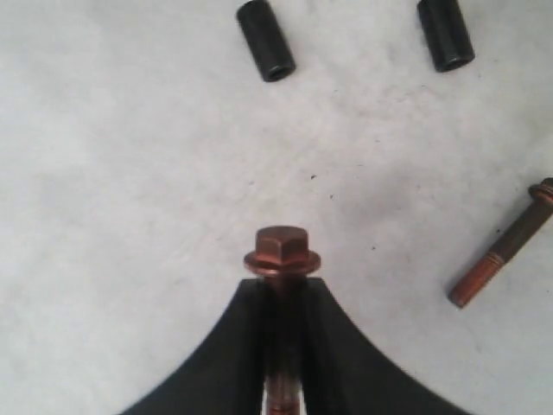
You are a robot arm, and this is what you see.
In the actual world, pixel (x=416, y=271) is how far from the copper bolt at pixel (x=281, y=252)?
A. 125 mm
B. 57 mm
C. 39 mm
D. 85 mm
A
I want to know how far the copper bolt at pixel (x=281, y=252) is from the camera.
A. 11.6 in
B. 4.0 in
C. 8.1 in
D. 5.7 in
B
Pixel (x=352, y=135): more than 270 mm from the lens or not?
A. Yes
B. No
B
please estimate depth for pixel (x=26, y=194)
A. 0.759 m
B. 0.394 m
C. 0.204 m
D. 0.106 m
C
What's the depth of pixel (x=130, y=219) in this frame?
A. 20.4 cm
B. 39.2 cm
A
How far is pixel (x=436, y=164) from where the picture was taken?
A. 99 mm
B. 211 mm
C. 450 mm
B
